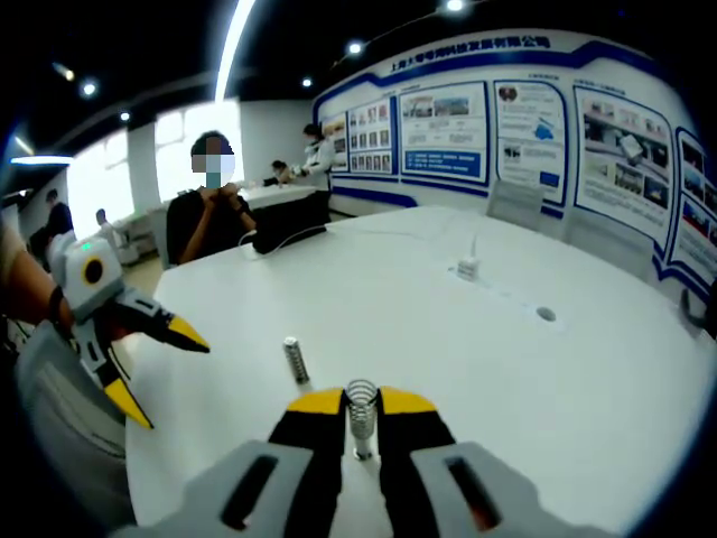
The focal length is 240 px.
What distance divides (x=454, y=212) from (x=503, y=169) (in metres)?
1.269

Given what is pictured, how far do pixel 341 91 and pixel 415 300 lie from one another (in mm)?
4103

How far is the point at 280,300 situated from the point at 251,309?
51 mm

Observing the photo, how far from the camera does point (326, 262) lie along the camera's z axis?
0.498m

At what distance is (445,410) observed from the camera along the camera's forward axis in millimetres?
187

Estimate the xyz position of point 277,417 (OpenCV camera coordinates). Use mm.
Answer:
(-81, 134, 185)

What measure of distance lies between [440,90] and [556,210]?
1.623 metres

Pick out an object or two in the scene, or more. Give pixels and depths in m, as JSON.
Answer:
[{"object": "spring", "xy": [361, 407], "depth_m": 0.109}]

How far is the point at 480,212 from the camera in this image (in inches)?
79.10

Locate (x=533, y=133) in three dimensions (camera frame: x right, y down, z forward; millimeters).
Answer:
(1388, -1157, 1247)

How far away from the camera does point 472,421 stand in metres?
0.170

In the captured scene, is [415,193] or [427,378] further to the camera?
[415,193]

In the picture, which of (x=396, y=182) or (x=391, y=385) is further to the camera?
(x=396, y=182)

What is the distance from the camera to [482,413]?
0.579ft

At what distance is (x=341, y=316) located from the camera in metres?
0.330

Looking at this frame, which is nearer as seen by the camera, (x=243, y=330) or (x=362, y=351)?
(x=362, y=351)

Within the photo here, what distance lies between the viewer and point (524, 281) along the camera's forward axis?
1.289 feet

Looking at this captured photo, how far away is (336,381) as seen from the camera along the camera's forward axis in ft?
0.747
